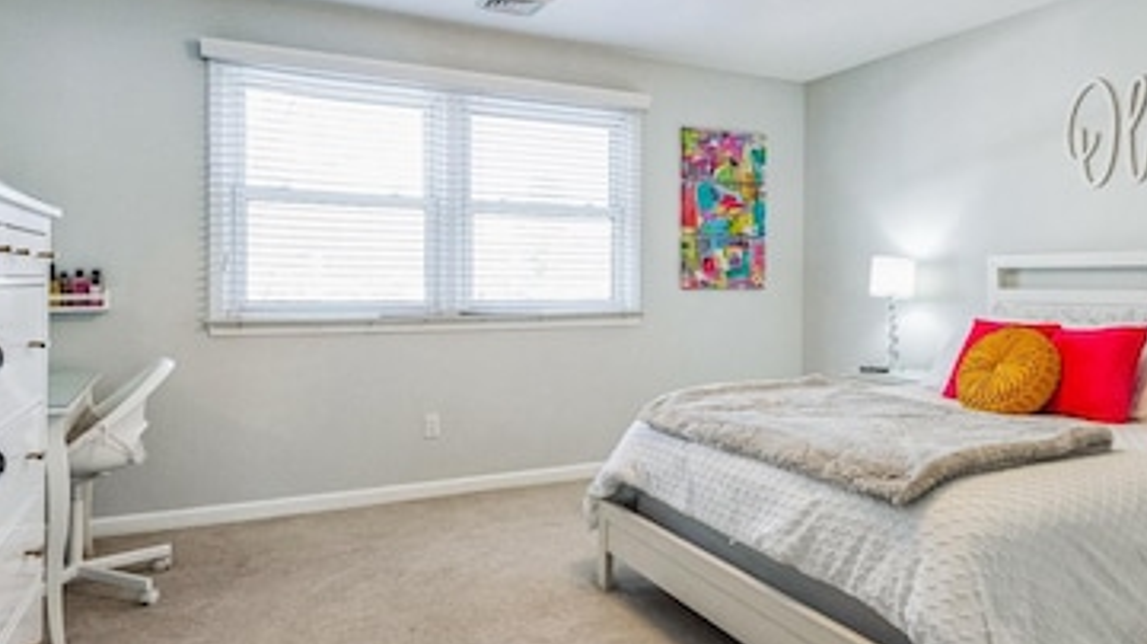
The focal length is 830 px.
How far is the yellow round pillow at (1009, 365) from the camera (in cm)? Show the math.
Edges: (956, 370), (1061, 370)
Real span ≈ 36.3 cm
Apparent span = 1061 - 956 = 105 px
Depth = focal length · real span / apparent span = 830 · 36.3 / 105 = 286.9 cm
